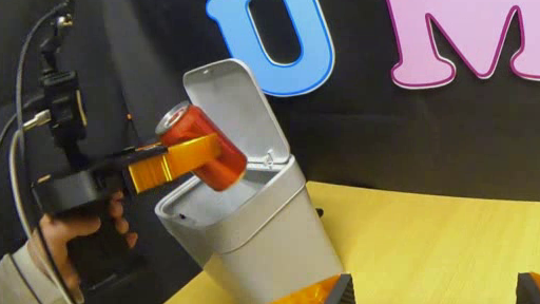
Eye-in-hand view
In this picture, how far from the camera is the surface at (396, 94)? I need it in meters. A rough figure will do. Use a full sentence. The depth of the surface at (396, 94) is 0.58 m.
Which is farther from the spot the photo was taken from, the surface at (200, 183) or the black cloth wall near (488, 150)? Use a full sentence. Of the surface at (200, 183) and the black cloth wall near (488, 150), the one sitting further away is the surface at (200, 183).
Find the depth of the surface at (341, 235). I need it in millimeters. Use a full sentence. From where the picture was taken, the surface at (341, 235) is about 724 mm away.
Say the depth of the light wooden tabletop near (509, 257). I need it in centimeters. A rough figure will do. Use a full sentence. From where the picture was taken, the light wooden tabletop near (509, 257) is about 44 cm away.
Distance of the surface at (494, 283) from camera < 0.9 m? Yes.
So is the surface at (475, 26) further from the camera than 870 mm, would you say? No.
